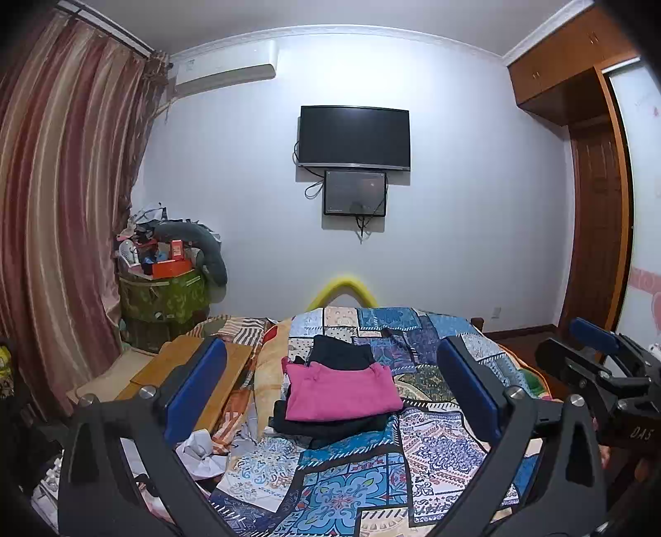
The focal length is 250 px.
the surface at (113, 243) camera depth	127.4 cm.
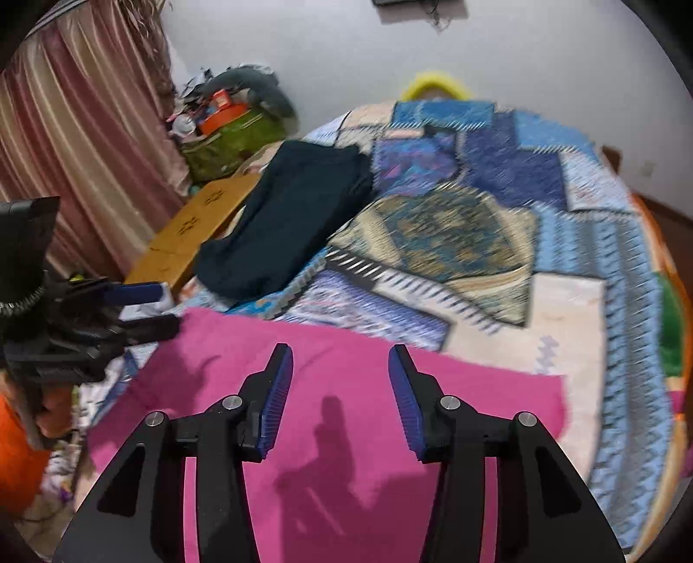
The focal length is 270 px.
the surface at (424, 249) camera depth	26.8 cm.
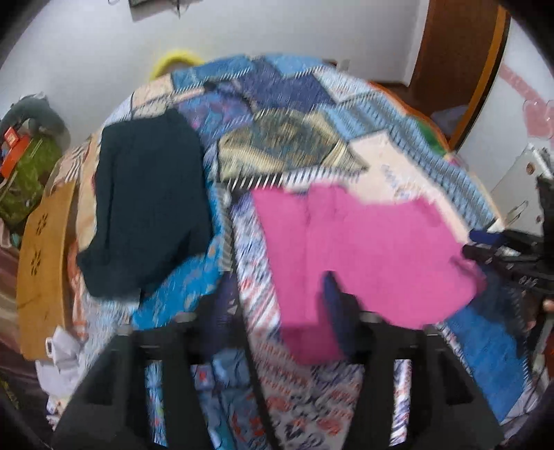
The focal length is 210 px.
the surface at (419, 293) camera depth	15.6 cm.
